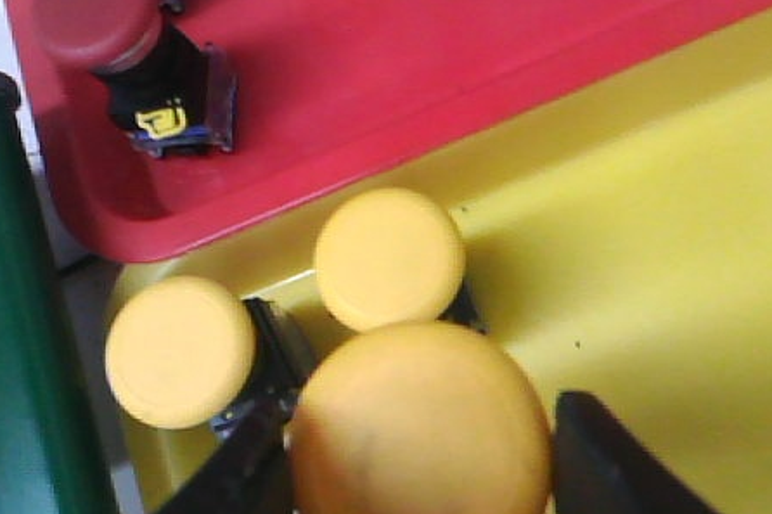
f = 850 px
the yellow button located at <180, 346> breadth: 3.8cm
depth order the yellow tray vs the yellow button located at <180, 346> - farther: the yellow tray
